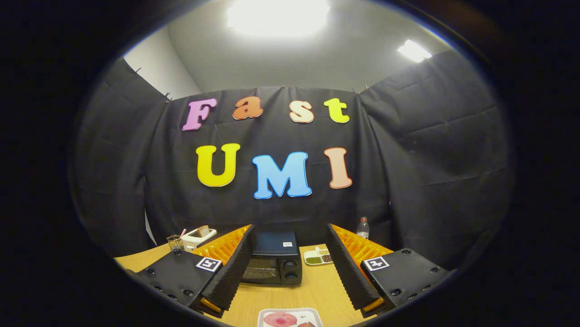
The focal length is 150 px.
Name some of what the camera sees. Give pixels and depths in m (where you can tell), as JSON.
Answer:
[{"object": "wire basket", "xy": [174, 242]}, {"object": "small white dish", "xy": [318, 257], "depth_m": 0.546}, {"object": "clear bottle", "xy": [362, 228]}, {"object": "wooden table", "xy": [317, 290]}, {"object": "black toaster oven", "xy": [273, 262], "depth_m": 0.334}, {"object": "white tray", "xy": [290, 317]}]

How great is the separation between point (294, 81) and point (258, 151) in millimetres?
972

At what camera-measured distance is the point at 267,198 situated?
0.820m

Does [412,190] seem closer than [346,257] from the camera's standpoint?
No

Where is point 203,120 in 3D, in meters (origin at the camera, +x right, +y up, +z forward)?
(-0.682, 0.422, 0.915)

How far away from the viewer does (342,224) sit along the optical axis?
828 millimetres

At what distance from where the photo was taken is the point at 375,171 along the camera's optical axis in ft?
2.855

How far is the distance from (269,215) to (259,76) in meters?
1.386

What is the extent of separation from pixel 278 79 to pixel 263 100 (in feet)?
1.464

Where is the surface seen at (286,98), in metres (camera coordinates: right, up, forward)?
(-0.060, 0.642, 1.049)

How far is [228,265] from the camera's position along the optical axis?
2.61 inches

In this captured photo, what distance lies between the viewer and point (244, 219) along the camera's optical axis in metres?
0.771

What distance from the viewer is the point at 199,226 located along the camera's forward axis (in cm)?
71.0

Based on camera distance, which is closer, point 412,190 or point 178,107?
point 412,190

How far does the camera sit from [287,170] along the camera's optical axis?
875 mm

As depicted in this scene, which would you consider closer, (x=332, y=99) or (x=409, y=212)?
(x=409, y=212)

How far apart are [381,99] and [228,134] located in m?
1.163

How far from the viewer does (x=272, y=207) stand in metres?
0.809
